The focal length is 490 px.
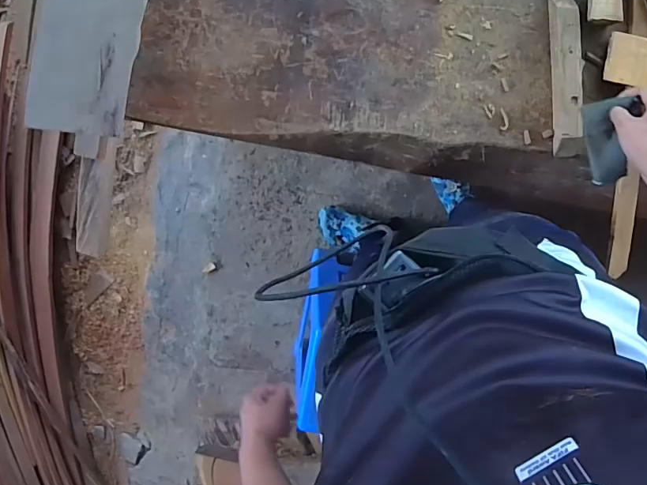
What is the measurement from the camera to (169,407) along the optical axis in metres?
1.615

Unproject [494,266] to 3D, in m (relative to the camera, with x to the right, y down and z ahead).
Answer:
(0.148, 0.022, 0.406)

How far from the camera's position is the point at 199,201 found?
1450 mm

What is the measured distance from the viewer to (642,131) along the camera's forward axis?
441 mm

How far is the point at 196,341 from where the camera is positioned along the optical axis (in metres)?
1.554

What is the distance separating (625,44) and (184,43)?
641 mm

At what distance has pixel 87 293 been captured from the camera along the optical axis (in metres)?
1.594

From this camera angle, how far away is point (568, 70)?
22.90 inches

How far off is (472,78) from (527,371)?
45.1 centimetres

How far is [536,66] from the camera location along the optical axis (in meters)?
0.608

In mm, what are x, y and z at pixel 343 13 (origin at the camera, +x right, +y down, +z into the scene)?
(14, -310, 614)

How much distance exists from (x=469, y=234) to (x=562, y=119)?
0.286 m

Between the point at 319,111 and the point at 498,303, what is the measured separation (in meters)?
0.388

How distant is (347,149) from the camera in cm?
68.5

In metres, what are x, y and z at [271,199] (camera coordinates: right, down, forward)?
(-0.157, -0.125, 1.432)

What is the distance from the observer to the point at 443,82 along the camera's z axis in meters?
0.627

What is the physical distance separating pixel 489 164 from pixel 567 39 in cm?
22.3
